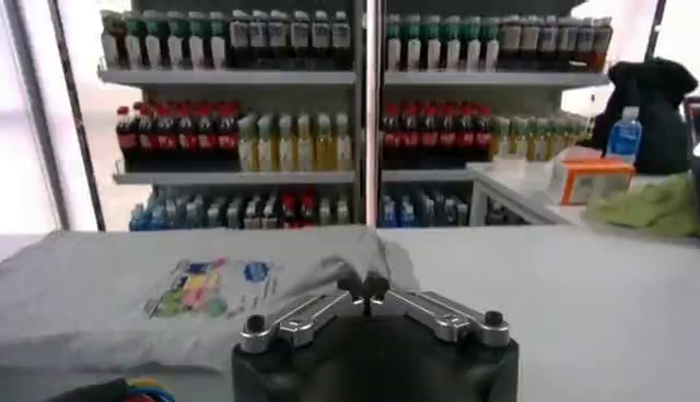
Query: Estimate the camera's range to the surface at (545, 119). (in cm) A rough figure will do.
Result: Around 141 cm
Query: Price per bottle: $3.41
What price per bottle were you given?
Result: The price I was given is $3.41 per bottle.
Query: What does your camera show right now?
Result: It shows my gripper over a white surface partly covered by a printed grey cloth, with shelves of bottled drinks in the background.
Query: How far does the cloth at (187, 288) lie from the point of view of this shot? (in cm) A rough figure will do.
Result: Around 46 cm
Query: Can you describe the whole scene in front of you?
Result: A light grey cloth with a colourful print is spread over the left part of a white surface, with my gripper at the bottom of the view. Behind it are shelves filled with rows of bottled drinks. On the right, a white counter holds an orange and white box, a blue bottle, a yellow-green cloth and something black.
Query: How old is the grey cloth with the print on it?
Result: I can't tell its age.
